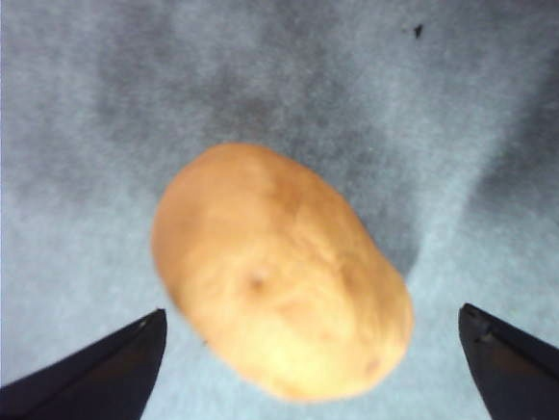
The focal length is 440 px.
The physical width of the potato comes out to 6 cm.
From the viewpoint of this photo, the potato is 11 cm away.
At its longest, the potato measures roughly 9 cm.
